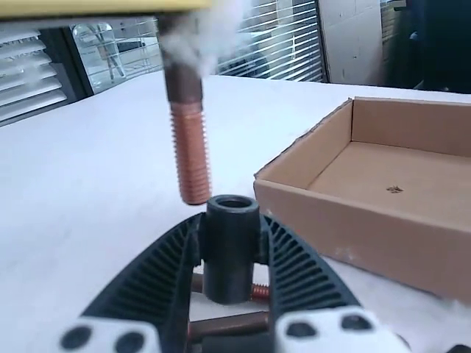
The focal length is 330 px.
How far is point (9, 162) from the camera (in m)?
0.42
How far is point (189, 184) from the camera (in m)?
0.10
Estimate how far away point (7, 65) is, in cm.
63.5
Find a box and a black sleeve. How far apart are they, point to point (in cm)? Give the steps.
Box: pixel (353, 213), depth ≈ 16.9 cm
Black sleeve: pixel (230, 249), depth ≈ 11.5 cm
Difference in the image plane ≈ 6.0 cm
Depth difference = 16.9 − 11.5 = 5.4 cm
Straight-line distance = √(difference in the image plane² + depth difference²) = √(6.0² + 5.4²) = 8.1 cm
